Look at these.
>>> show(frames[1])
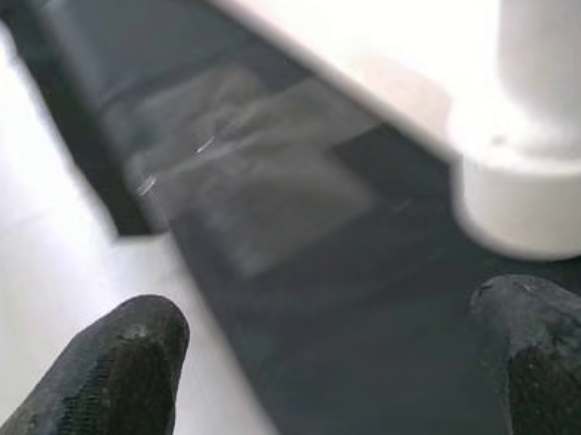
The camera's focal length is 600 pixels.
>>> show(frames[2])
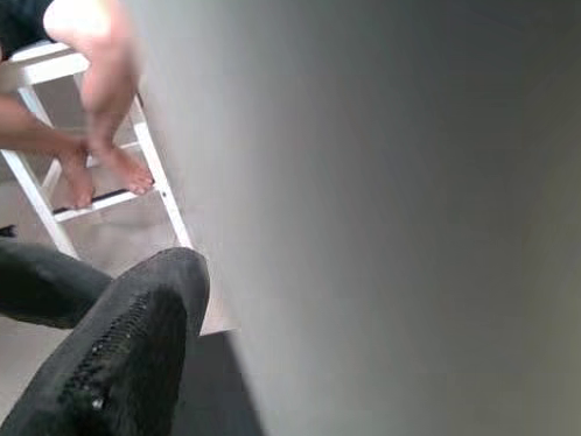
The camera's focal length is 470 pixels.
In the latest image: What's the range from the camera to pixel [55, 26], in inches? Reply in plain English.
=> Pixel [55, 26] appears at a camera distance of 36.6 inches.
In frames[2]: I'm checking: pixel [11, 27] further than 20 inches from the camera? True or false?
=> True
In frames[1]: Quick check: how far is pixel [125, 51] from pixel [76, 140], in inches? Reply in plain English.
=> In the real scene, pixel [125, 51] and pixel [76, 140] are separated by 16.5 inches, point to point.
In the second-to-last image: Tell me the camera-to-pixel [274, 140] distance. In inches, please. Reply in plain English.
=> The range from the camera to pixel [274, 140] is 13.3 inches.
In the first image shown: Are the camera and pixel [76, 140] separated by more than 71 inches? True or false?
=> False
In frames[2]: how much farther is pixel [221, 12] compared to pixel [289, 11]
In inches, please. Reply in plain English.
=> Pixel [221, 12] is farther from the camera than pixel [289, 11] by 0.8 inches.
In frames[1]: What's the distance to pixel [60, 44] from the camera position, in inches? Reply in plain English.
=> Pixel [60, 44] appears at a camera distance of 20.5 inches.
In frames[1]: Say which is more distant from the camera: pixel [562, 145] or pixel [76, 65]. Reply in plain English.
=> Between pixel [562, 145] and pixel [76, 65], the object deeper in the scene is pixel [76, 65].
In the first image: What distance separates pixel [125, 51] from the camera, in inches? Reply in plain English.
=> Looking through the camera, pixel [125, 51] is about 18.5 inches away.
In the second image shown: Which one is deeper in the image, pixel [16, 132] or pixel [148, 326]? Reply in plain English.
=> Of pixel [148, 326] and pixel [16, 132], the more remote from the camera is pixel [16, 132].
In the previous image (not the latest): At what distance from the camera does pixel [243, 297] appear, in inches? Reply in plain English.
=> Relative to the camera, pixel [243, 297] sits at a depth of 10.4 inches.
